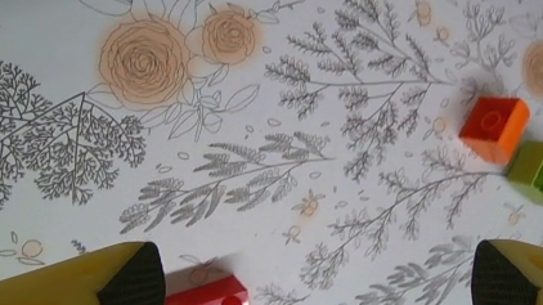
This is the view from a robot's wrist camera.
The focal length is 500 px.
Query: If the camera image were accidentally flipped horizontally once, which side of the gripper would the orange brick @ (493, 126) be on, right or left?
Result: left
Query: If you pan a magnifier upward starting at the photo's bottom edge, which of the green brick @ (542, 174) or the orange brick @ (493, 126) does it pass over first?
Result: the green brick
